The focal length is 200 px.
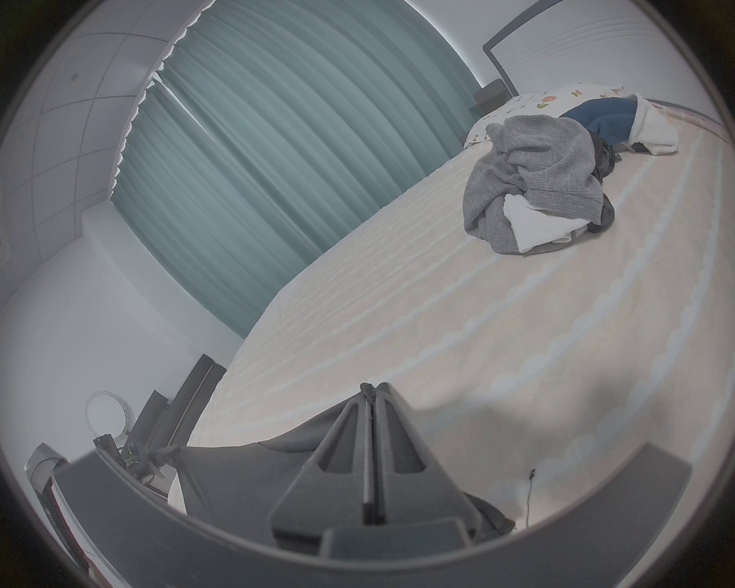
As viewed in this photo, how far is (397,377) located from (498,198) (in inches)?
11.31

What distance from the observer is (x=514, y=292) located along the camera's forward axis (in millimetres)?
191

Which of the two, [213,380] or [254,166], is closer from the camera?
[254,166]

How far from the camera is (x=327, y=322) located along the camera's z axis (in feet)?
1.534

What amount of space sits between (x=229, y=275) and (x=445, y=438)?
2.175 metres

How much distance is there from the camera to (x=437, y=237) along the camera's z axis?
39.6 cm

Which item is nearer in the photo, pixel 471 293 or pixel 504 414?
pixel 504 414

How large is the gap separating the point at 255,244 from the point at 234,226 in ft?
0.828

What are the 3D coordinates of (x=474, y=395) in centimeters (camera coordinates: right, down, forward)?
(9.6, 9.0, 15.1)

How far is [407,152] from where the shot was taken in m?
1.148

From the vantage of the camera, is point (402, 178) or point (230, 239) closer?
point (402, 178)

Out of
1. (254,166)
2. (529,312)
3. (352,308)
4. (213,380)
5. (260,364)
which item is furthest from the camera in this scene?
(213,380)

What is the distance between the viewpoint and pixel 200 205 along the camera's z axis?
1329 mm

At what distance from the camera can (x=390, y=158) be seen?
117.4cm

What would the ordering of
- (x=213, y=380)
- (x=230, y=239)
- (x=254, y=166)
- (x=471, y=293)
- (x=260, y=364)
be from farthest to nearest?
(x=213, y=380) > (x=230, y=239) > (x=254, y=166) > (x=260, y=364) > (x=471, y=293)

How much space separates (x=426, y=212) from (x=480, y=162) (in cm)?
26.7

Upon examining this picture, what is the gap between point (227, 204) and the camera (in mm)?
1350

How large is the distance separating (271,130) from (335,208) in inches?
29.82

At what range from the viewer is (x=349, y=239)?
3.408 ft

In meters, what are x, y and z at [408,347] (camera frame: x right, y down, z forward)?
(0.053, 0.068, 0.246)

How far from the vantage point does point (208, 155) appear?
43.36 inches

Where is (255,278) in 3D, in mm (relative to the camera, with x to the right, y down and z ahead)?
(-1080, -150, 1753)

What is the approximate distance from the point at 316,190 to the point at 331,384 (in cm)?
138.9
